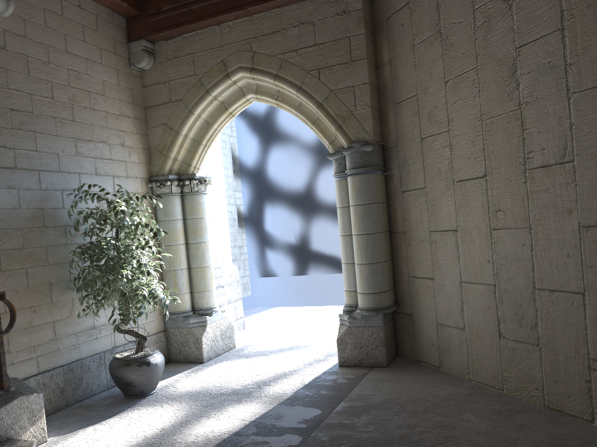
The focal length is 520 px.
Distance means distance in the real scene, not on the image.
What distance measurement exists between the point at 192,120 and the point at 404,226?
2.11 metres

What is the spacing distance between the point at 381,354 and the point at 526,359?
1.22 metres

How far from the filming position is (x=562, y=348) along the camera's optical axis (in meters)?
2.79

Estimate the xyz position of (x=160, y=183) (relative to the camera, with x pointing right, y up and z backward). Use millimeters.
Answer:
(-1264, 587, -4733)

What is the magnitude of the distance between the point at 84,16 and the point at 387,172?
276cm

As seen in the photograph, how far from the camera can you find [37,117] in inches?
145

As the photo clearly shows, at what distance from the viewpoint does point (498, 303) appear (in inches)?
126

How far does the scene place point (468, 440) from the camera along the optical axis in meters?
2.60

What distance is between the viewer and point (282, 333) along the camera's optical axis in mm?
5735

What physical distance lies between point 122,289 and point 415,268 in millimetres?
2205

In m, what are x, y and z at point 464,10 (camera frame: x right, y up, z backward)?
(1.04, 1.48, -3.22)

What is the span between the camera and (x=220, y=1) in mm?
4247

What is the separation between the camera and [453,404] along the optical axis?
3111mm

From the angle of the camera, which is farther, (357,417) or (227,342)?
(227,342)

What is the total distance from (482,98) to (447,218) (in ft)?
2.73

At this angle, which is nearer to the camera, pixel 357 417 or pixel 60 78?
pixel 357 417

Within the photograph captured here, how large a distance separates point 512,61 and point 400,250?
5.51ft

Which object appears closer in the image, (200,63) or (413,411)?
(413,411)

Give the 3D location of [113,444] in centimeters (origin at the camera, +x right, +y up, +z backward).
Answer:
(-106, -113, -296)

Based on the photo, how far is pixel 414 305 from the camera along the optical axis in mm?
4038

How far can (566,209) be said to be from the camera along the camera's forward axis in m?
2.68

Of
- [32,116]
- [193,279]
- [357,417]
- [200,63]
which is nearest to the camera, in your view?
[357,417]

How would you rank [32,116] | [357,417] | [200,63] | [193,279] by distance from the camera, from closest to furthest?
[357,417] < [32,116] < [200,63] < [193,279]
